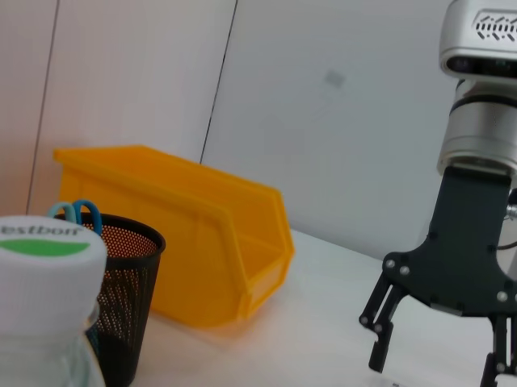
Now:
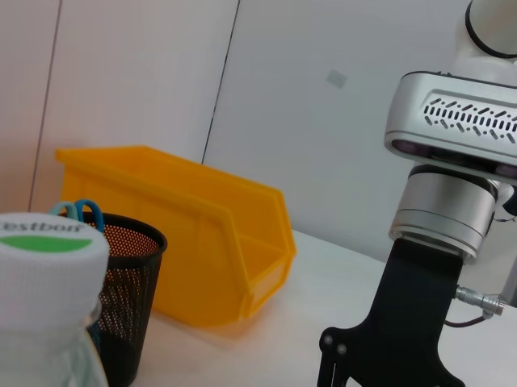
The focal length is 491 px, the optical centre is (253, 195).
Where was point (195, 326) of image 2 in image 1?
[194, 327]
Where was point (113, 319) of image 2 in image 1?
[111, 320]
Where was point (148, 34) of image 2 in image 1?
[146, 33]
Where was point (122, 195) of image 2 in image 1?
[120, 195]
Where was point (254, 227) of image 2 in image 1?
[252, 227]
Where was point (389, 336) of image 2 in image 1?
moved
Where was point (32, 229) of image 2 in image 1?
[30, 232]
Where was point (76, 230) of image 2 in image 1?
[74, 233]
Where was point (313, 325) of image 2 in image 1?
[312, 325]
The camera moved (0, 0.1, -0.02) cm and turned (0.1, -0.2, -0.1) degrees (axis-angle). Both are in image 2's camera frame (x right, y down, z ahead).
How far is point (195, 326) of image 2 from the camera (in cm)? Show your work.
Same point in image 1: (194, 327)
Lens distortion: small
Without the rotation = (194, 327) rotated by (-0.1, 0.2, 0.1) degrees = (195, 328)
Parallax in y = 328 − 326 = 2 px, too small to triangulate
Estimated depth ≈ 44.3 cm
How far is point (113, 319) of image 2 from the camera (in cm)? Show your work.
Same point in image 1: (111, 320)
Lens distortion: small
Without the rotation = (111, 320) rotated by (-0.1, 0.2, 0.1) degrees = (113, 321)
Parallax in y = 321 − 319 = 2 px, too small to triangulate
Estimated depth ≈ 31.8 cm
